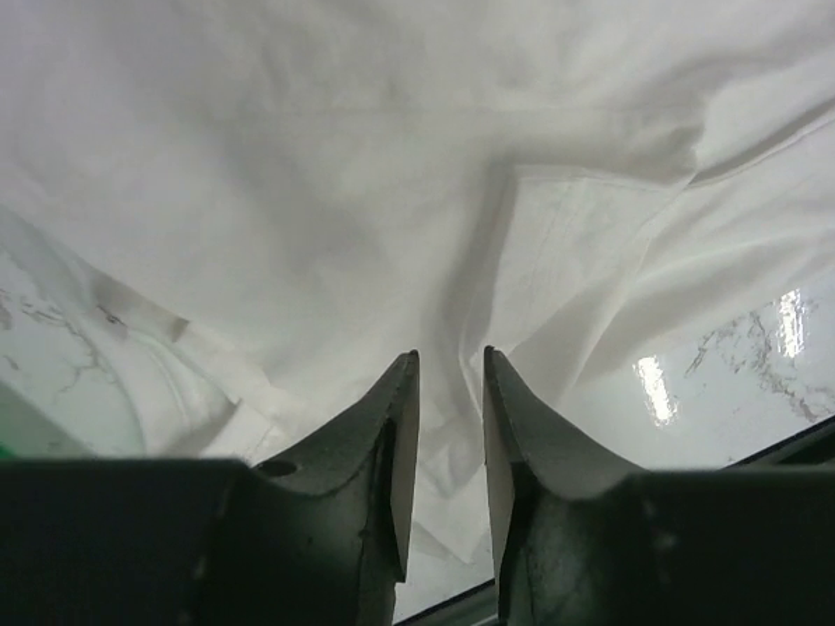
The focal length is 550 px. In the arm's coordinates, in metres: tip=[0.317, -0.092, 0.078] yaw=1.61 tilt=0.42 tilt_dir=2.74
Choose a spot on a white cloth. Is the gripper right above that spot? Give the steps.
White cloth: at (322, 154)
Where the gripper would land: (415, 254)
Offset right in the image ~ -0.030 m
Offset up in the image ~ 0.041 m
Image right, in the arm's axes = (cos(yaw), sin(yaw)) = (cos(1.61), sin(1.61)) = (-0.039, 0.999)
Image up, in the arm's axes = (-sin(yaw), cos(yaw)) = (-0.999, -0.039)
Move = offset right * image right + offset up * image up = -0.030 * (-0.039, 0.999) + 0.041 * (-0.999, -0.039) = (-0.040, -0.032) m
Goal = tip + move = (0.317, -0.092) + (-0.040, -0.032) = (0.277, -0.124) m
Distance to move = sqrt((-0.040)**2 + (-0.032)**2) = 0.051 m
Lined up (within 0.02 m)? 0.051 >= 0.02, so no
